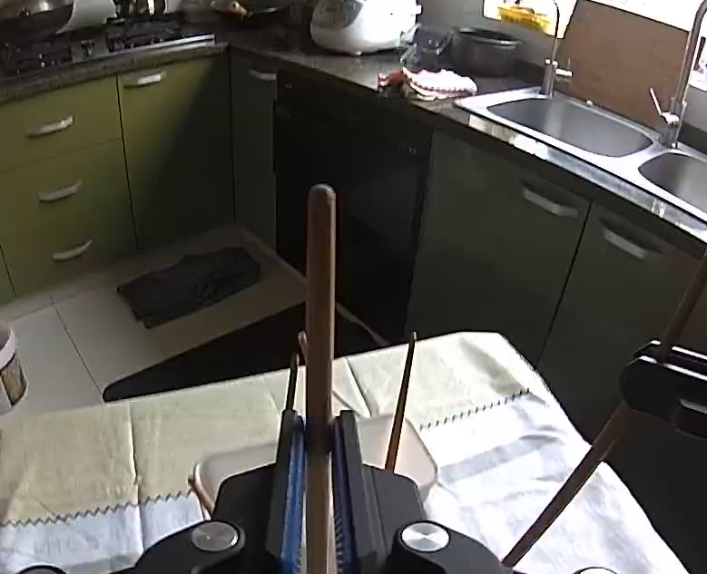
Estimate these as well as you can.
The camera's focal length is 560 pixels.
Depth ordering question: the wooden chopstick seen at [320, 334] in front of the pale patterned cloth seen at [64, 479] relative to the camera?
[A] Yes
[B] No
A
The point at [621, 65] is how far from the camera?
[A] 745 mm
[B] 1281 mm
B
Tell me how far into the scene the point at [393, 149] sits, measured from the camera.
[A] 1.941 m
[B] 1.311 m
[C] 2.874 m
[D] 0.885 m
B
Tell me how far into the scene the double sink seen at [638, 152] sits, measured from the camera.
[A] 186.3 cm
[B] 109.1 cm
B
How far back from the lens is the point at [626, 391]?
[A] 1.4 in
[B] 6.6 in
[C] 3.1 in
B
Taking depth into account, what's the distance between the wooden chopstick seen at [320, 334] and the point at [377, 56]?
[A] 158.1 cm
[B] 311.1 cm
A
